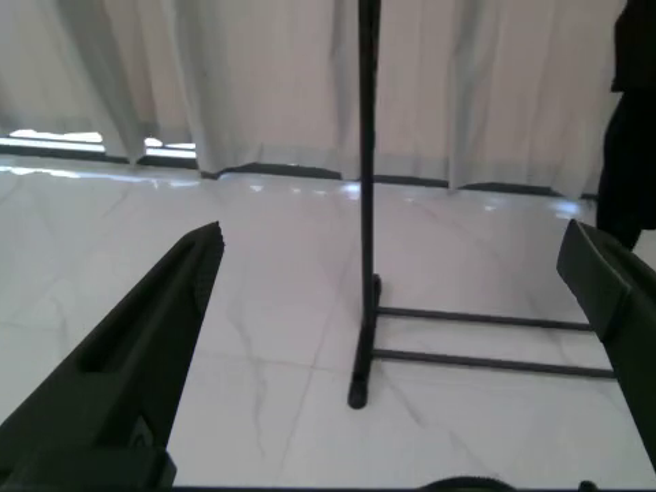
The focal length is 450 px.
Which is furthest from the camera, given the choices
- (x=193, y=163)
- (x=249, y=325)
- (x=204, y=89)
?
(x=193, y=163)

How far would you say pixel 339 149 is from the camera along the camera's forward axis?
1.648 m

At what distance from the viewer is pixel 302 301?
1182 millimetres

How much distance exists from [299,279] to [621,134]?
0.855 m

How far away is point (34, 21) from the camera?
164.1cm

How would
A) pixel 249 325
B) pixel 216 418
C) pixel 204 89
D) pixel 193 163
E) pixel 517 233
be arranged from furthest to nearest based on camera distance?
1. pixel 193 163
2. pixel 204 89
3. pixel 517 233
4. pixel 249 325
5. pixel 216 418

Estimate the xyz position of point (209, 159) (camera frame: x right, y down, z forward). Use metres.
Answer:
(-0.445, -0.331, 1.723)

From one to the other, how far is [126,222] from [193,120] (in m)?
0.435

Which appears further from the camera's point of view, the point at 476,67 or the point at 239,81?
the point at 239,81

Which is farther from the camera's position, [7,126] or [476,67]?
[7,126]

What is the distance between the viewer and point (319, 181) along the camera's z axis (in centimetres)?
167.2

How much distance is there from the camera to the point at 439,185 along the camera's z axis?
5.385ft

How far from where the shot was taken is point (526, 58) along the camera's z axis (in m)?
1.380

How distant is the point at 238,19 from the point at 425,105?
2.291ft

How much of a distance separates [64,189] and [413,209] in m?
1.299

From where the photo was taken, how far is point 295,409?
0.913 metres

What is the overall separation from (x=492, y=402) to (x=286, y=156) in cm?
120.9

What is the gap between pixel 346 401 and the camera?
36.25 inches

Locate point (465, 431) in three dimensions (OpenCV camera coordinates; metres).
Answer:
(0.273, 0.366, 0.848)

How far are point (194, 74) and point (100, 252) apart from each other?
676 mm

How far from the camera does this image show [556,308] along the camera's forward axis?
111.3cm

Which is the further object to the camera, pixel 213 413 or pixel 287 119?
pixel 287 119

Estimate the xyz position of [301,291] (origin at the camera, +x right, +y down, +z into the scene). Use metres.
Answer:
(-0.068, 0.126, 1.213)
